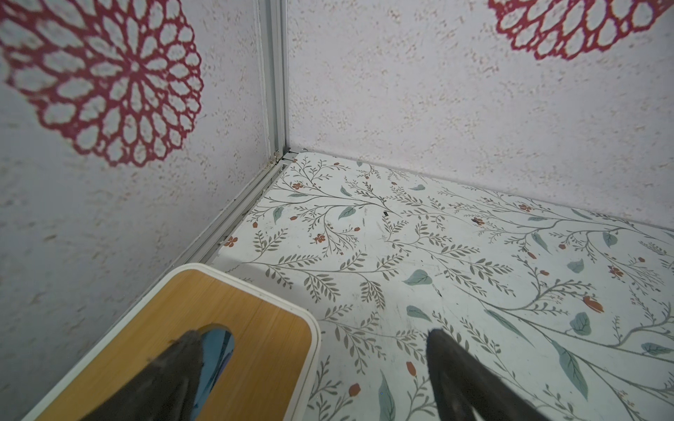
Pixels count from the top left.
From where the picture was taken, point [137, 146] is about 24 cm away.
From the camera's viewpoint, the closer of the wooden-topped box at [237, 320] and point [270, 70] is the wooden-topped box at [237, 320].
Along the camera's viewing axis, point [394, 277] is 26 cm out.
